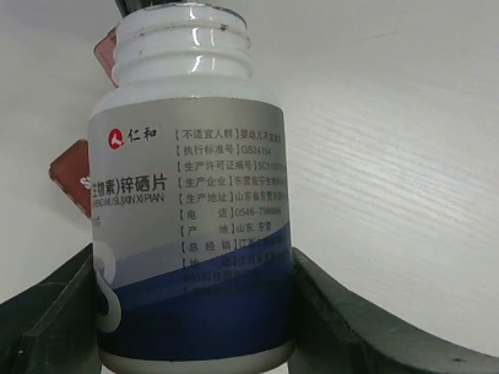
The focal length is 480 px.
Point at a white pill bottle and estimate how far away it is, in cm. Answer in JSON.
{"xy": [191, 239], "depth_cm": 10.1}
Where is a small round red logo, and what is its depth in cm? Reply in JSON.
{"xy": [115, 136], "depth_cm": 10.7}
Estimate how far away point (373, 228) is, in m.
0.27
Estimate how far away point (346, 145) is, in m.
0.28
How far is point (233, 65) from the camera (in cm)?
11.4
